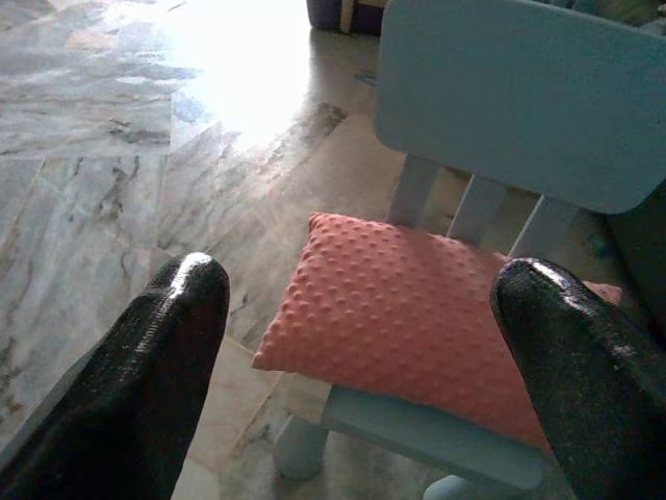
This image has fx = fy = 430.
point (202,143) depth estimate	49.1 inches
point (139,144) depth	47.8 inches
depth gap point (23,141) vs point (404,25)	27.6 inches
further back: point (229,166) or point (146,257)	point (229,166)
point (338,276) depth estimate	21.0 inches
